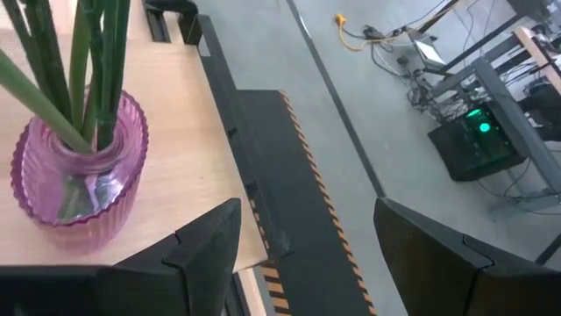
(1) What's the distance from my viewpoint to the purple vase near (74, 188)?
Solution: About 10.9 cm.
(2) Shift needed to aim at the purple vase near (74, 188), excluding any forward motion?
Solution: Slide 9.0 cm to the left and 0.7 cm up.
